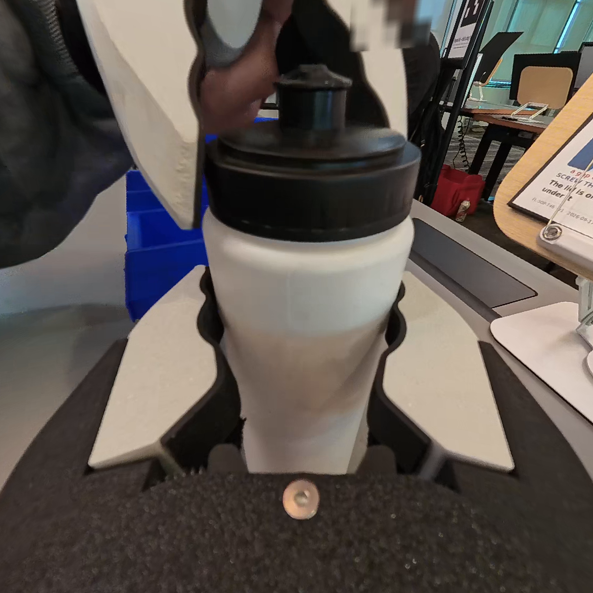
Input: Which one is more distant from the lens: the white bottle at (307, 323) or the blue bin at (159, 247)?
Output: blue bin
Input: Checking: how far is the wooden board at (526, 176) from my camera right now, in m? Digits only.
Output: 0.257
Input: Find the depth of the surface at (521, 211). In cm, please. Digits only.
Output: 25.2
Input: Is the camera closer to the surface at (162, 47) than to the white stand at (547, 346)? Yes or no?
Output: Yes
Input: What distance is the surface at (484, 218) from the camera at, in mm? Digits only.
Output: 2346
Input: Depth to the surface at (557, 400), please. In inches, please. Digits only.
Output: 10.2
